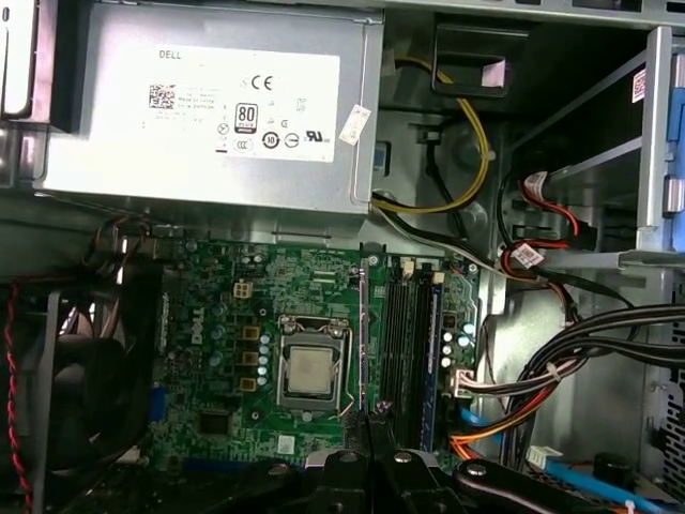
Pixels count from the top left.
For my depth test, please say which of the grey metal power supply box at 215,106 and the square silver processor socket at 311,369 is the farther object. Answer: square silver processor socket
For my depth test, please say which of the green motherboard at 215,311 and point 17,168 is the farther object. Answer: green motherboard at 215,311
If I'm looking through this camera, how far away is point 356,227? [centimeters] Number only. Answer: 22.4
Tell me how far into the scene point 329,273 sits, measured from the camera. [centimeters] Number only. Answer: 30.9
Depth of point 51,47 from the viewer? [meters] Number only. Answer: 0.158
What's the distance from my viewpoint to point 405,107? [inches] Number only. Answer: 12.3
